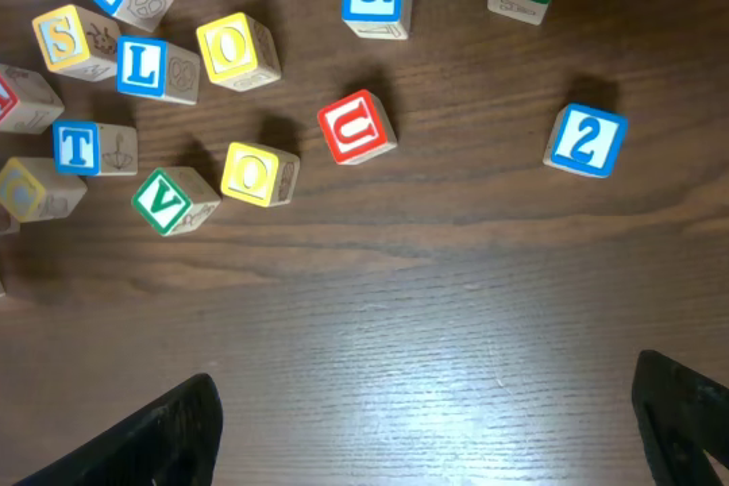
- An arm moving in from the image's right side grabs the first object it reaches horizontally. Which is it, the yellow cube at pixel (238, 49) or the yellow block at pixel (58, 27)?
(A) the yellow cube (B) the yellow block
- A
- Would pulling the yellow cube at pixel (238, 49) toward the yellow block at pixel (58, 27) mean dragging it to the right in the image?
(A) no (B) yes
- A
